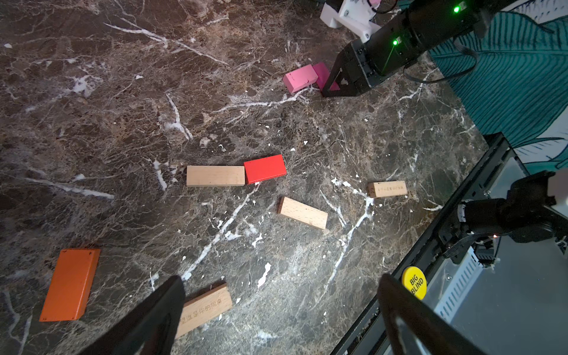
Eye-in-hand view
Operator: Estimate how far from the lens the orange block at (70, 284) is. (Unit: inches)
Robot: It's roughly 7.8 in from the lens.
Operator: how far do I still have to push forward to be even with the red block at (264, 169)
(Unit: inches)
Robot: About 7.9 in, forward only.
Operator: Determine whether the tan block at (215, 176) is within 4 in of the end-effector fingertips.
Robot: No.
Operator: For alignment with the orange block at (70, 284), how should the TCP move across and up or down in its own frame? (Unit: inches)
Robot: Move the gripper 8.2 in left and 3.7 in down.
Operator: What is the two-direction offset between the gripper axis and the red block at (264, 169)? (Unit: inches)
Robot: The sideways and vertical offset from the gripper's axis to the red block at (264, 169) is 0.8 in left and 1.5 in down.
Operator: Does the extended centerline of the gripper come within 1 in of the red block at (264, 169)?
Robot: No.
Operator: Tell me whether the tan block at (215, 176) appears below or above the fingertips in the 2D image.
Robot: The tan block at (215, 176) appears above the fingertips in the 2D image.
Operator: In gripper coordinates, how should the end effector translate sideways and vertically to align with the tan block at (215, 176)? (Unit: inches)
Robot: The in-plane displacement from the gripper axis to the tan block at (215, 176) amounts to 3.3 in left and 1.5 in down.
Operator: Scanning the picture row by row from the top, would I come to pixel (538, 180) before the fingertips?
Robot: Yes.
